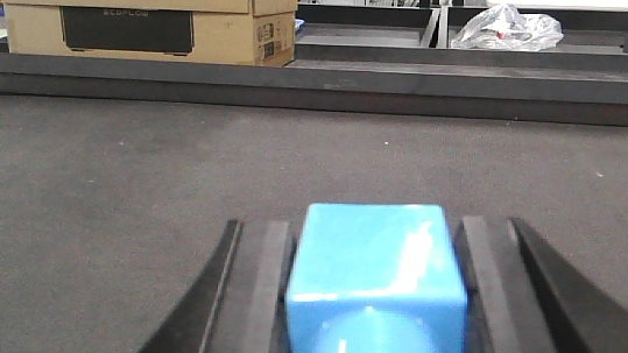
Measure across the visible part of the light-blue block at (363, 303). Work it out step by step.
Real size ≈ 2.8 cm
Edges: (286, 303), (467, 303)
Size in pixels = 467 - 286 = 181 px
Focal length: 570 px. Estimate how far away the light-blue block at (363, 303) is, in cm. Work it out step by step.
Distance = focal length · real size / size in pixels = 570 · 2.8 / 181 = 8.8 cm
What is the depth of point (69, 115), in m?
1.011
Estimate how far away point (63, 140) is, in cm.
92.1
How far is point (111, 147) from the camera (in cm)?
89.3
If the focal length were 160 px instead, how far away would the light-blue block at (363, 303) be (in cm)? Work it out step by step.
Distance = focal length · real size / size in pixels = 160 · 2.8 / 181 = 2.5 cm
